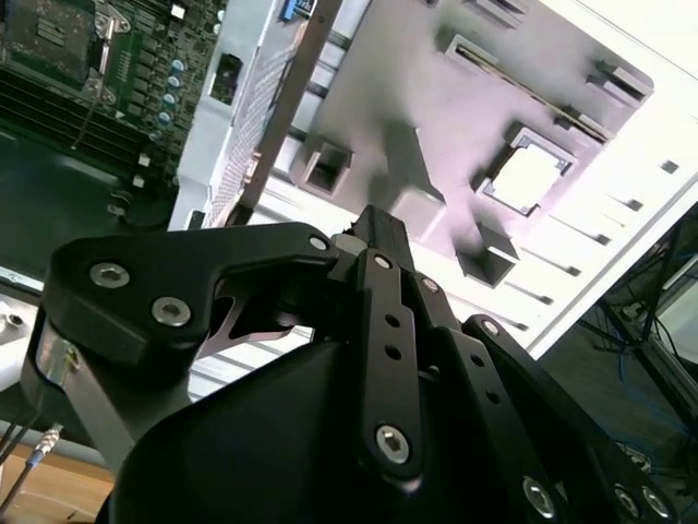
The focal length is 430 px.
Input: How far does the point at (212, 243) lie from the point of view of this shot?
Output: approx. 0.094 meters
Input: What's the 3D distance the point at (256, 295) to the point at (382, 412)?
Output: approx. 0.047 meters
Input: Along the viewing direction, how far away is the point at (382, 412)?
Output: approx. 0.067 meters
